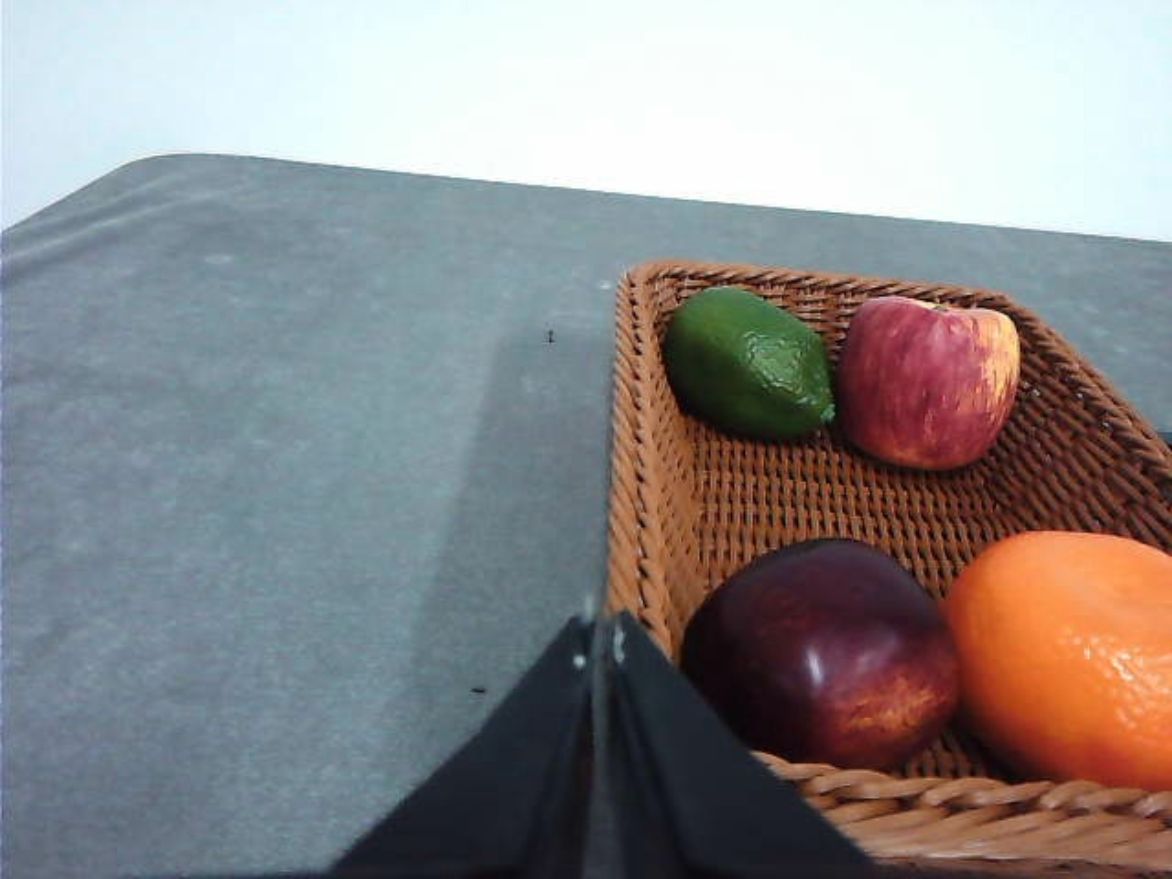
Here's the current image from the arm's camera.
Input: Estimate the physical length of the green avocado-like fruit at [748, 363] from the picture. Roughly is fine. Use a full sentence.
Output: Taking its longest dimension, the green avocado-like fruit at [748, 363] measures about 0.08 meters.
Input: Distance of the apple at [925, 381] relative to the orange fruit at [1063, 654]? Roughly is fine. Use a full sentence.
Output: The direct distance between the orange fruit at [1063, 654] and the apple at [925, 381] works out to 0.14 meters.
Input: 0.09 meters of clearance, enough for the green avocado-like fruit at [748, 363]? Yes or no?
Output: Yes
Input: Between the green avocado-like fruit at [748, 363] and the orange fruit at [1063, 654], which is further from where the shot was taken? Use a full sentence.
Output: From the camera's viewpoint, the farther of the orange fruit at [1063, 654] and the green avocado-like fruit at [748, 363] is the green avocado-like fruit.
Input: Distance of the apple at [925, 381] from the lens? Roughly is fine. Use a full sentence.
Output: The range from the camera to the apple at [925, 381] is 0.32 meters.
